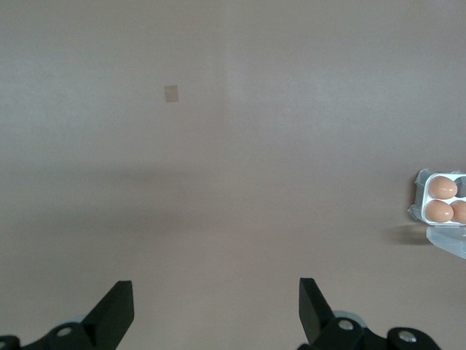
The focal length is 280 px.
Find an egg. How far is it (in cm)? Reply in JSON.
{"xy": [442, 187], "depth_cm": 50.3}
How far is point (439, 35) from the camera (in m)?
0.502
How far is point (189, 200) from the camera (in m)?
0.547
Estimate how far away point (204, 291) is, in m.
0.581
